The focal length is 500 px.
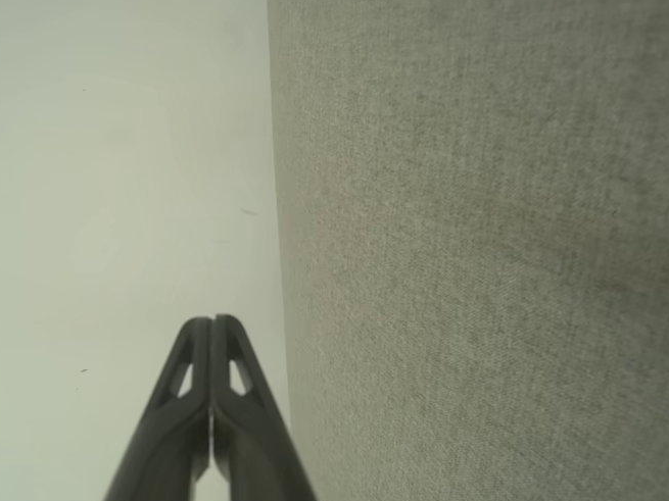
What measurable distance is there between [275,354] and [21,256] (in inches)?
12.74

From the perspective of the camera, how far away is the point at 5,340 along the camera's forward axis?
509mm

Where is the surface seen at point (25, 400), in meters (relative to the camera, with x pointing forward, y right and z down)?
(0.544, -0.370, 0.182)

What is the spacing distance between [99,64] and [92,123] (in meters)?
0.06

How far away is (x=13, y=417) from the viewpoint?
54.7 cm

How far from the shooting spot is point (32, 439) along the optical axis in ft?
1.85

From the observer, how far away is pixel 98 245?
50.8cm

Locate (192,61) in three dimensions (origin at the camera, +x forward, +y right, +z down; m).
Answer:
(0.473, -0.134, -0.180)

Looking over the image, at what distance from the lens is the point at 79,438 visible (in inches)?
23.16

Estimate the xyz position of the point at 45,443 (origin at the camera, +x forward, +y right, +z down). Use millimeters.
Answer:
(574, -363, 246)

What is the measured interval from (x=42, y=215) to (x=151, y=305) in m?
0.16

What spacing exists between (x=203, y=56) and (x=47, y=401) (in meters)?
0.44

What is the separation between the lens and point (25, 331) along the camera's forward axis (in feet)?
1.69

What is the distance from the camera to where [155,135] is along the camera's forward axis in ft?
1.60

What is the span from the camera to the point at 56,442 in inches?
22.82

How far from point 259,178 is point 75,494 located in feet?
1.63

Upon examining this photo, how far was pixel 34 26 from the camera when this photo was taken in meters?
0.41

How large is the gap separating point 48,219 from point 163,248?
0.408 ft
